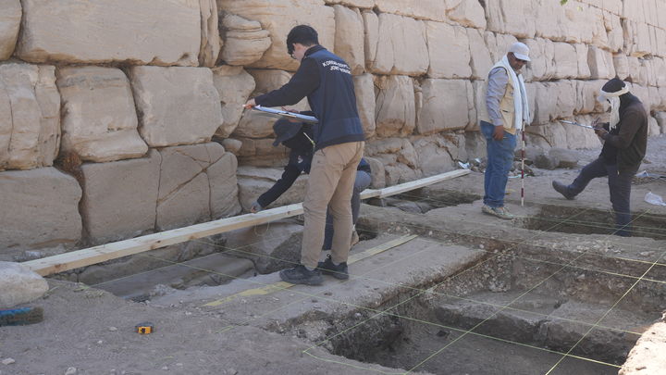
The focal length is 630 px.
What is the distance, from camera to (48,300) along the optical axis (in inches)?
146

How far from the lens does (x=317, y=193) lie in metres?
4.32

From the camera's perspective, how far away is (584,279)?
195 inches

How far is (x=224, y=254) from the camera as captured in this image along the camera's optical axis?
5652 millimetres

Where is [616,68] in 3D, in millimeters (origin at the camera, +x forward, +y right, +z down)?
(14898, 6683, -2813)

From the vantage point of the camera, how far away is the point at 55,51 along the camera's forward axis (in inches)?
182

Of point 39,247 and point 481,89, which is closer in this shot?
point 39,247

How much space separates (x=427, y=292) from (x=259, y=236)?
179cm

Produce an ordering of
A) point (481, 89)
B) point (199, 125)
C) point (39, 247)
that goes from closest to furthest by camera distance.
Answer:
point (39, 247) → point (199, 125) → point (481, 89)

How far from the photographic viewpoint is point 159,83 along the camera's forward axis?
17.6 ft

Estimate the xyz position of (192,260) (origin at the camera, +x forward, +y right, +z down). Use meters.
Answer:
(5.45, -1.21, 0.63)

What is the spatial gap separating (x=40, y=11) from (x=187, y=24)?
4.31ft

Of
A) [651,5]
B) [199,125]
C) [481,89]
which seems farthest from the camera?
[651,5]

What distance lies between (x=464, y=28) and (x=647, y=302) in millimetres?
6112

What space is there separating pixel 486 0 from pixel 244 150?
5.81 metres

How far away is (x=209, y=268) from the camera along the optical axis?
17.6ft

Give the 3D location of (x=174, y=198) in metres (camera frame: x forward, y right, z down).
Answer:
(5.52, -1.39, 0.10)

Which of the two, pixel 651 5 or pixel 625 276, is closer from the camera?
pixel 625 276

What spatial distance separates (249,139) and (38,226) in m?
2.39

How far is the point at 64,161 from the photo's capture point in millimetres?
4867

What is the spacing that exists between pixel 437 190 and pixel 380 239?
8.03ft

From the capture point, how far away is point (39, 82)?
15.1ft

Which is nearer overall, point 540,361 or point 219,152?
point 540,361
